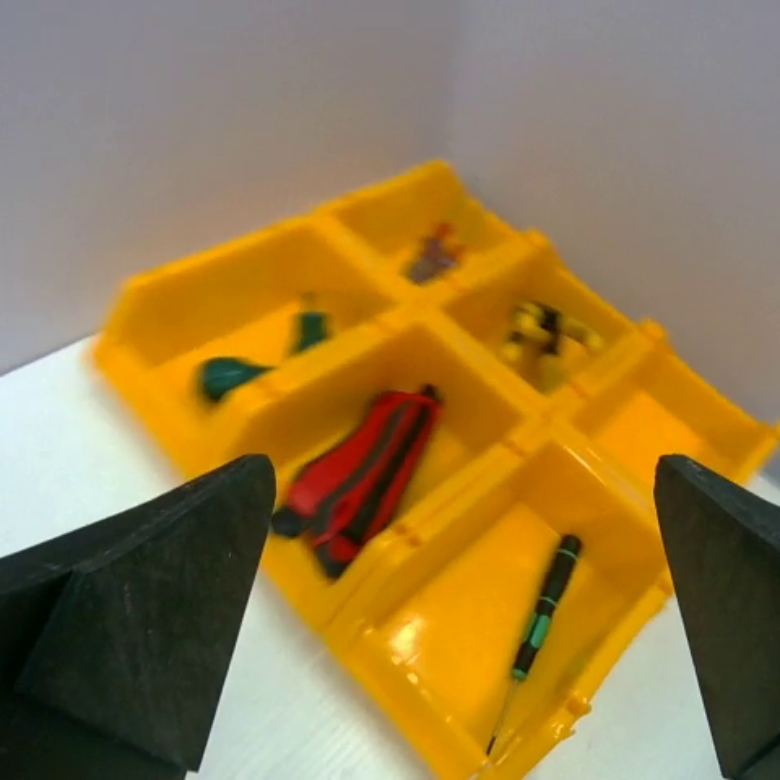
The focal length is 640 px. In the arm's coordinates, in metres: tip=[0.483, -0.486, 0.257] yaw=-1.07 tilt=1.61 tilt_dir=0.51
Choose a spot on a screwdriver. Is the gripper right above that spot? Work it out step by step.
Screwdriver: at (559, 569)
Going straight down, the gripper lands at: (381, 738)
Offset right in the image: about 0.101 m
Offset up in the image: about 0.100 m
Image right, in the arm's axes = (cos(yaw), sin(yaw)) = (cos(-1.07), sin(-1.07)) = (0.480, -0.877)
Image up, in the arm's axes = (-sin(yaw), cos(yaw)) = (0.877, 0.480)
Move = offset right * image right + offset up * image up = 0.101 * (0.480, -0.877) + 0.100 * (0.877, 0.480) = (0.136, -0.041) m
New position = tip + move = (0.483, -0.486) + (0.136, -0.041) = (0.619, -0.527) m
Length of the move = sqrt(0.136^2 + (-0.041)^2) = 0.142 m
Lined up (within 0.02 m)? 0.142 >= 0.02, so no
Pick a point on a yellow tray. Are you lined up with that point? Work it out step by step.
Yellow tray: at (524, 467)
Going straight down, the gripper lands at: (381, 738)
Offset right in the image: about 0.065 m
Offset up in the image: about 0.134 m
Image right, in the arm's axes = (cos(yaw), sin(yaw)) = (cos(-1.07), sin(-1.07)) = (0.480, -0.877)
Image up, in the arm's axes = (-sin(yaw), cos(yaw)) = (0.877, 0.480)
Move = offset right * image right + offset up * image up = 0.065 * (0.480, -0.877) + 0.134 * (0.877, 0.480) = (0.149, 0.007) m
New position = tip + move = (0.483, -0.486) + (0.149, 0.007) = (0.632, -0.479) m
Length of the move = sqrt(0.149^2 + 0.007^2) = 0.149 m
Lined up (within 0.02 m)? 0.149 >= 0.02, so no
